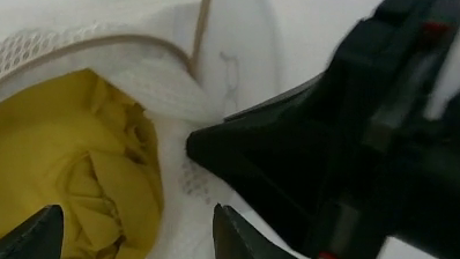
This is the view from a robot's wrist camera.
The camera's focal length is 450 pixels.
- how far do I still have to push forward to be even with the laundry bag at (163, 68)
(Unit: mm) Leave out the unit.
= 81
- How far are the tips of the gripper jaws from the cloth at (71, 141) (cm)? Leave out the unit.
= 15.8
